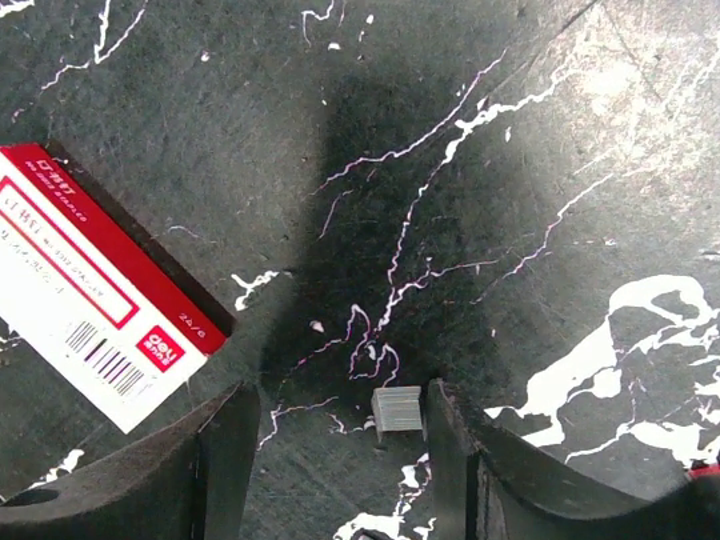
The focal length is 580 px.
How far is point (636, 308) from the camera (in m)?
0.134
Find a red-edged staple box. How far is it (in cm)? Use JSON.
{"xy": [28, 243], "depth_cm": 13.8}
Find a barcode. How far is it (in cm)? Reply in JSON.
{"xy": [87, 340], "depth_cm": 14.6}
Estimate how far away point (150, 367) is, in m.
0.146
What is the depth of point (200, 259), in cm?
14.8
